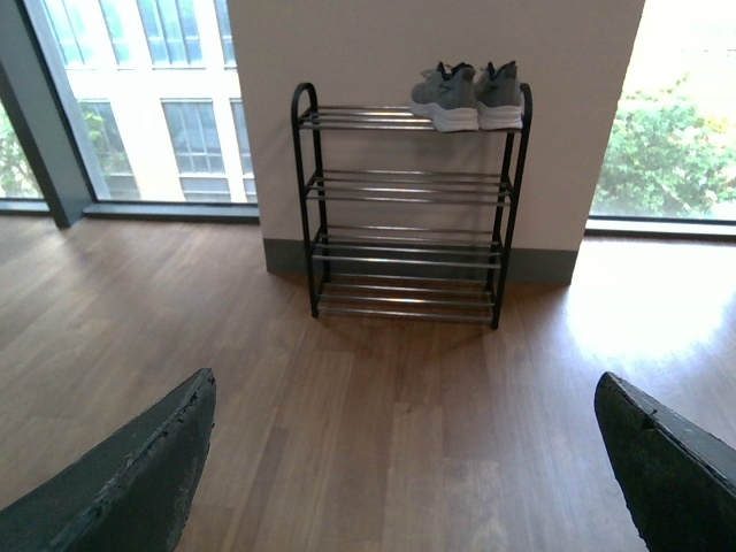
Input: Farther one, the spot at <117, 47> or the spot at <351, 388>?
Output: the spot at <117, 47>
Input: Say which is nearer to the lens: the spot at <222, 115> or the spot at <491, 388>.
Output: the spot at <491, 388>
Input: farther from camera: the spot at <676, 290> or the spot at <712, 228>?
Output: the spot at <712, 228>
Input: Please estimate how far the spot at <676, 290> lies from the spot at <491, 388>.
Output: 0.73 metres
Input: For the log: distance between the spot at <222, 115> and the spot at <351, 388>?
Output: 1.23 metres
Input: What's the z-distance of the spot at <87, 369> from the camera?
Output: 1.03 metres
